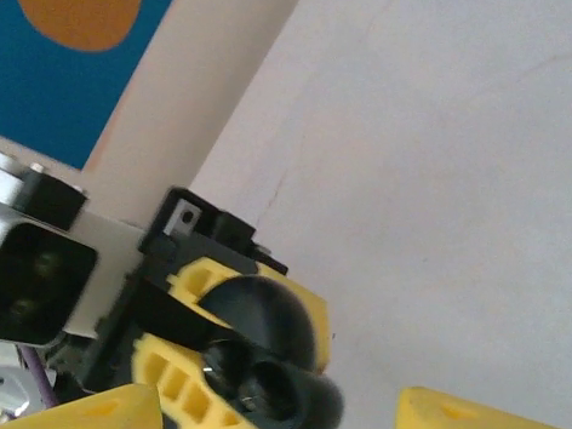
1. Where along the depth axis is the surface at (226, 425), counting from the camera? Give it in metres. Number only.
0.146
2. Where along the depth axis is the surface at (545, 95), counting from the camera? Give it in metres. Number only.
0.338
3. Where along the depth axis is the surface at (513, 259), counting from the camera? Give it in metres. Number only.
0.310
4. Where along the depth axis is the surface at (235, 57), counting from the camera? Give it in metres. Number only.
0.724
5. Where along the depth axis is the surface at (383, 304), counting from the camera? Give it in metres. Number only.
0.370
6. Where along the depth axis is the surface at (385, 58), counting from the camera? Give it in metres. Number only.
0.479
